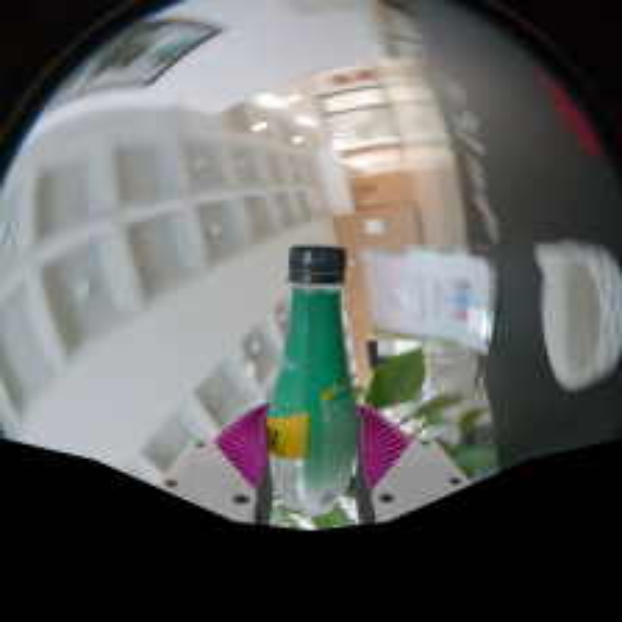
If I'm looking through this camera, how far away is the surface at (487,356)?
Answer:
48.0 centimeters
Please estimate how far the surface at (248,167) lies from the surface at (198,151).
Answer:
136.2 centimeters
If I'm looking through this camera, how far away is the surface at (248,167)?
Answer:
394.5 centimeters
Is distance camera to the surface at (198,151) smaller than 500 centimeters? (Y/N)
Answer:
Y
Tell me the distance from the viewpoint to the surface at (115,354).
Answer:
169.0 centimeters
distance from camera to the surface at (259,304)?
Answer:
383.7 centimeters
